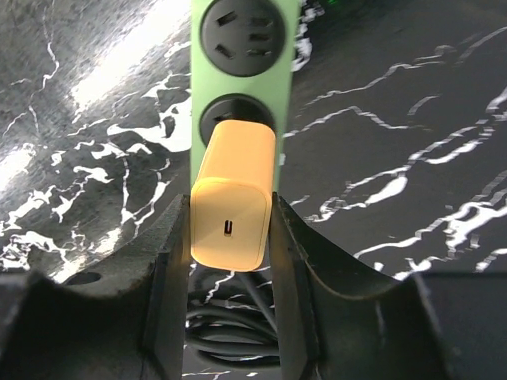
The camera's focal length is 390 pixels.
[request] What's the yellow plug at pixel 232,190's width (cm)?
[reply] 2.6 centimetres.
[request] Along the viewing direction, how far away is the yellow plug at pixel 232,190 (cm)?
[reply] 12.6 centimetres.
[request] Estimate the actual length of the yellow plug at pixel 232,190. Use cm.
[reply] 5.8 centimetres.
